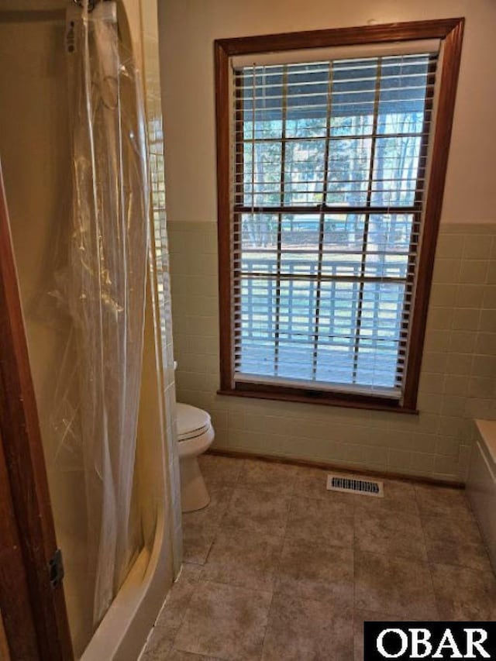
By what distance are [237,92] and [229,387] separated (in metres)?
1.54

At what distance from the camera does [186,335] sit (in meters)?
2.40

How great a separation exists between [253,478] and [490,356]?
4.49 feet

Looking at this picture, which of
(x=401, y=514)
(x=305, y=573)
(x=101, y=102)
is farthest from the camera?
(x=401, y=514)

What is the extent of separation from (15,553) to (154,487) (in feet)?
2.72

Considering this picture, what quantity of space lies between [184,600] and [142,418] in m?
0.76

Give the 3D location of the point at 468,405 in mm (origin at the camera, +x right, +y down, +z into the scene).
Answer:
(1114, 380, 2113)

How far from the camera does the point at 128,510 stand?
1.33m

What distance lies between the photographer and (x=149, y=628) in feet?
4.81

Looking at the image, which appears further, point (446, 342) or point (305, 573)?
point (446, 342)

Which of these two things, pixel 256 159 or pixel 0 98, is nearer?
pixel 0 98

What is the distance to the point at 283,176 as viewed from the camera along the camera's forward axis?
207 cm

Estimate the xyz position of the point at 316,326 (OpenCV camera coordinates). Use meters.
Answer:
(0.37, -0.02, 2.23)

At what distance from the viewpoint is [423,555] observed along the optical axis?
181 centimetres

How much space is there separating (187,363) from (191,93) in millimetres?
1408

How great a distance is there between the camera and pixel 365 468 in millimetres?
2344

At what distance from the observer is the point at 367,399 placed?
227 cm

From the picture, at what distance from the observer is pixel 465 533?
6.35 ft

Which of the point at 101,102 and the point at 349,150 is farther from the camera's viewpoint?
the point at 349,150

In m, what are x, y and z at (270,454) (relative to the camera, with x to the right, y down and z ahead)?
(0.14, 0.73, 2.47)

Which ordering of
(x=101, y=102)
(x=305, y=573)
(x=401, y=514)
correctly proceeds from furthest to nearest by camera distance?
(x=401, y=514) → (x=305, y=573) → (x=101, y=102)

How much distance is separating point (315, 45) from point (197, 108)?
0.61 m

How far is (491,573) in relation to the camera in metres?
1.72
